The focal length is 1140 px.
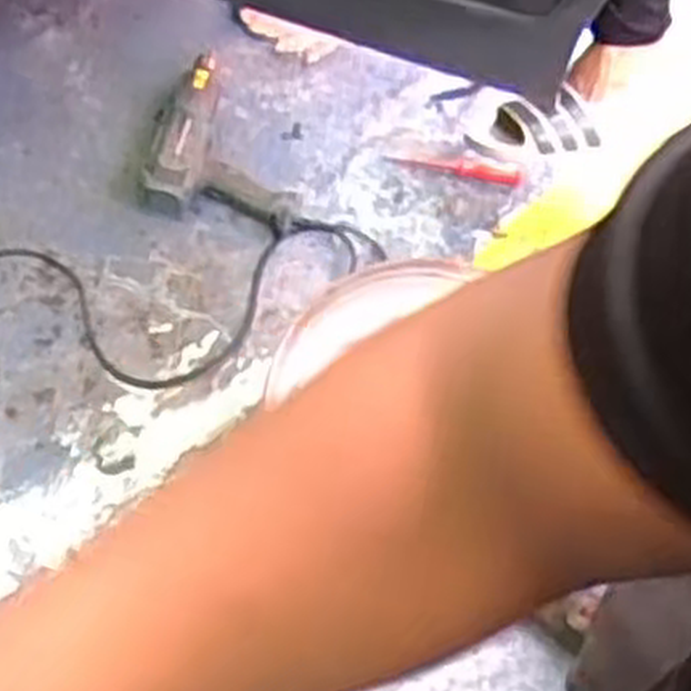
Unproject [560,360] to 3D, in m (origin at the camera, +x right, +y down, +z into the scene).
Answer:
(0.054, 0.004, 0.296)

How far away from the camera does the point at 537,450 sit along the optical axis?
1.015 ft

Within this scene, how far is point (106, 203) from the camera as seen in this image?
58.40 inches

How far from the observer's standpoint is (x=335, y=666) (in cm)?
37.3

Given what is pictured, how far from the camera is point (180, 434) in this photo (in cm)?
141.7

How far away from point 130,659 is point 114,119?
4.079 ft

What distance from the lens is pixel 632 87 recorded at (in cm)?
138.5

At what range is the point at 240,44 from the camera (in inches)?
61.65

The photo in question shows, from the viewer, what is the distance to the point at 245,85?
61.15 inches

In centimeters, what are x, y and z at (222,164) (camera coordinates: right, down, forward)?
(-15.9, -23.3, 145.2)

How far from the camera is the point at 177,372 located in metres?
1.436

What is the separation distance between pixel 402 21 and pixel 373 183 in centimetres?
42.5

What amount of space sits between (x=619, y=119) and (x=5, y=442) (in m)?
0.835

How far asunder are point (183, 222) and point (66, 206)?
157 mm

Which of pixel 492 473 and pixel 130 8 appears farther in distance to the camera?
pixel 130 8

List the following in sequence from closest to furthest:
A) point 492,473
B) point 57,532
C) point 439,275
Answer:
point 492,473
point 439,275
point 57,532

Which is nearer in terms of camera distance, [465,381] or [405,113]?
[465,381]

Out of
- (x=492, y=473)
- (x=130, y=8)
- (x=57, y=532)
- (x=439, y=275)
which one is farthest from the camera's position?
(x=130, y=8)

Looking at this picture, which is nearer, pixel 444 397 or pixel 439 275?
pixel 444 397

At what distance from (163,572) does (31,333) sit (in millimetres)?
1094

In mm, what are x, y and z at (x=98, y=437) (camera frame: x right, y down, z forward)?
(-304, 113, 1391)

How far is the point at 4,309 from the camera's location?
1.415m

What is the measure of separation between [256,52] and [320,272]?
342 mm
